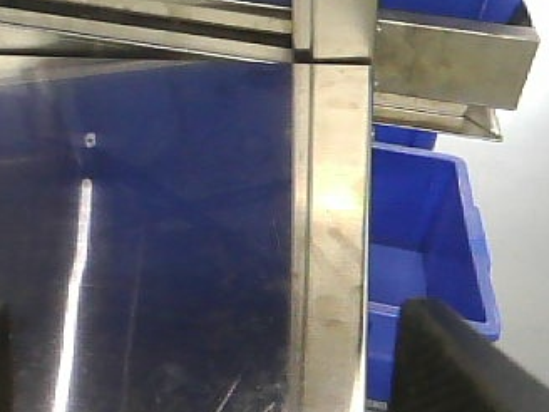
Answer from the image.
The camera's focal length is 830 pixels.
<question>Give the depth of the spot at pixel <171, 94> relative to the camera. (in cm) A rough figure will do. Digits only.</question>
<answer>61</answer>
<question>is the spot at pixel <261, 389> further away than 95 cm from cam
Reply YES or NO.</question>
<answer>NO.</answer>
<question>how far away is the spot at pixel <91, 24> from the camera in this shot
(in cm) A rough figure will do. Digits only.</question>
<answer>65</answer>
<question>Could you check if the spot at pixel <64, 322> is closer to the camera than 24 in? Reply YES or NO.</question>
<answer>YES.</answer>
